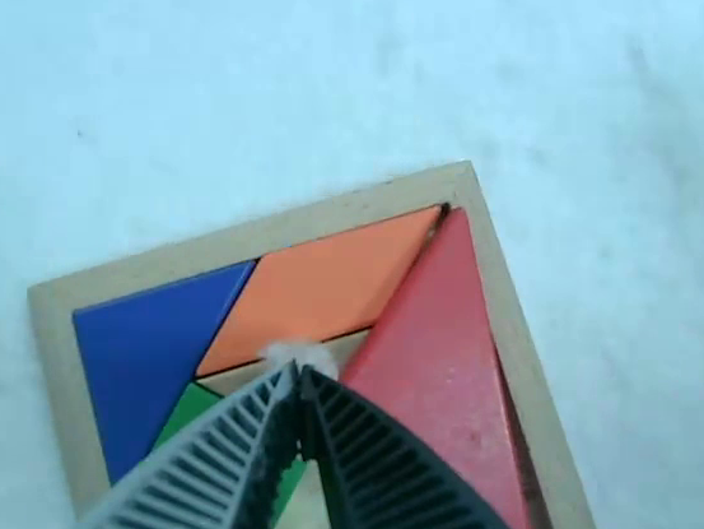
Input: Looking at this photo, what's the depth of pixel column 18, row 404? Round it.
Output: That's 5 inches.
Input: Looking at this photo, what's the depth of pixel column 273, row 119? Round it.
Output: That's 6 inches.
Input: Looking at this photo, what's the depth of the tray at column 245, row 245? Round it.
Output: That's 5 inches.
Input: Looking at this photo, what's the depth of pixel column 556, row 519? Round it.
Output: That's 5 inches.
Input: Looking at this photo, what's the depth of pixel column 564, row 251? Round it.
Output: That's 6 inches.
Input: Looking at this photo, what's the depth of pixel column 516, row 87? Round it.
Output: That's 6 inches.
